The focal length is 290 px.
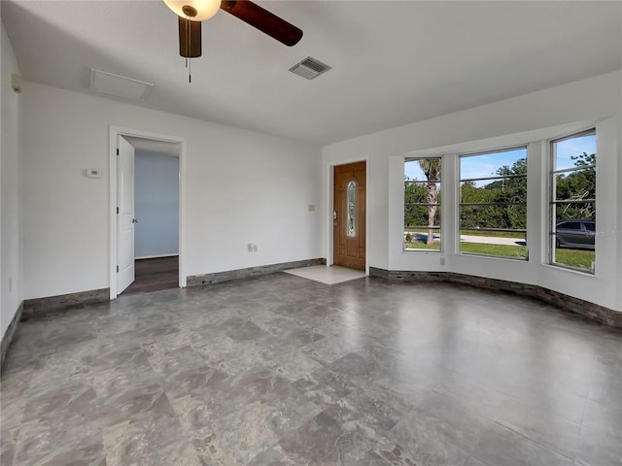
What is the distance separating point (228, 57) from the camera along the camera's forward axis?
2.72 metres

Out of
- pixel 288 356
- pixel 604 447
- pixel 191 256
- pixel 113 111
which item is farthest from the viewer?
pixel 191 256

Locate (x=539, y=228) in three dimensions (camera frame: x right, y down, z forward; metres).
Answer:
(3.15, -0.06, 3.96)

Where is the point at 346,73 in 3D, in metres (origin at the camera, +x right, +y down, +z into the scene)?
(0.37, -1.68, 3.01)

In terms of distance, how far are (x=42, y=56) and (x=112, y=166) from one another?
1316 mm

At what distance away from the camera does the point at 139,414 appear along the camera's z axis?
1.66 metres

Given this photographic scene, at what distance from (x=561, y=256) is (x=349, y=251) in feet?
11.1

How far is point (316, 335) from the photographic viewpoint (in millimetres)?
2729

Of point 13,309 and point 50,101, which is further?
point 50,101

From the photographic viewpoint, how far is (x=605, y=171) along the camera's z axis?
308 cm

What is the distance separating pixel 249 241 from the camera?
5.21m

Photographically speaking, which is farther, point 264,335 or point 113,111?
point 113,111

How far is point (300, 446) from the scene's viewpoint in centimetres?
143

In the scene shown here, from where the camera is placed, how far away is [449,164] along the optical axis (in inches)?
192

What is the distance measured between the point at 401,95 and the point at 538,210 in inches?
97.4

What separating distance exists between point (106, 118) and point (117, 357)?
3.07m

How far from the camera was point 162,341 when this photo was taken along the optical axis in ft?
8.52

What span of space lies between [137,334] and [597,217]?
16.3 ft

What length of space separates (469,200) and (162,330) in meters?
4.75

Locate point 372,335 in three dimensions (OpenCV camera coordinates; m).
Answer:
(0.59, 0.97, 2.72)

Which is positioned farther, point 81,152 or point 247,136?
point 247,136

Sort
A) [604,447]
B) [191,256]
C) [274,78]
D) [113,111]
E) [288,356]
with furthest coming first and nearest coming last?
[191,256] > [113,111] > [274,78] > [288,356] > [604,447]

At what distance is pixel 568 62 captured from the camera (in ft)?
9.22
